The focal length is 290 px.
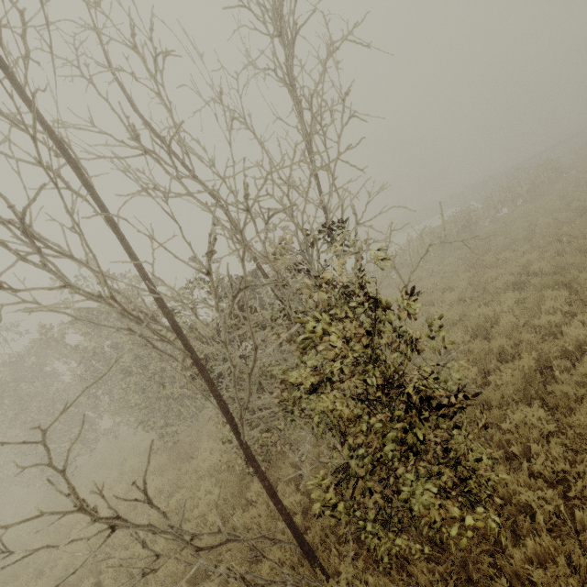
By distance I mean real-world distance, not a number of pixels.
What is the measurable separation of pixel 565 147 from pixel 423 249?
105ft

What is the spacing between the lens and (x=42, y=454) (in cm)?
1224

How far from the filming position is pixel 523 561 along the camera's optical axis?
3.14m

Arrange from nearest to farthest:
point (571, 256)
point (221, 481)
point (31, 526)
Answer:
point (221, 481) → point (571, 256) → point (31, 526)

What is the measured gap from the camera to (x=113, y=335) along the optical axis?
372 inches

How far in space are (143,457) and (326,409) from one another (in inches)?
456

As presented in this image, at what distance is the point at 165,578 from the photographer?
498 cm

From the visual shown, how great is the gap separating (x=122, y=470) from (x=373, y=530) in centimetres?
1166

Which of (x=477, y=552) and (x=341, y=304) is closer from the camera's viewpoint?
(x=341, y=304)

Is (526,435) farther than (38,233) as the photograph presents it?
Yes

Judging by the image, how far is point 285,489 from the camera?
578cm

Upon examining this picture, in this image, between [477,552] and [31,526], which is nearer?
[477,552]

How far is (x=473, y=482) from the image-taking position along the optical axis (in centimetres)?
261

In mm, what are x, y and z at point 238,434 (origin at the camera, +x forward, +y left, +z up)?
(3613, 683, -1733)

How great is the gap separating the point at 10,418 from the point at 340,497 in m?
14.3

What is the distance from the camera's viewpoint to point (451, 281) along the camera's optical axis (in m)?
11.4

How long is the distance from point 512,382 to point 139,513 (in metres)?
8.77

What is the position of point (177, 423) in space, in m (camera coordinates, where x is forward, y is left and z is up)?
(9.70, 3.83, -4.29)

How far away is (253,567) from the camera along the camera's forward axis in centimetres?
448

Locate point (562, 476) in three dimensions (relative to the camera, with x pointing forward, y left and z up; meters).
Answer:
(3.94, -3.61, -2.45)

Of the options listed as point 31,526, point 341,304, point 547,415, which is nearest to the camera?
point 341,304

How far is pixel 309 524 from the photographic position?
4867mm
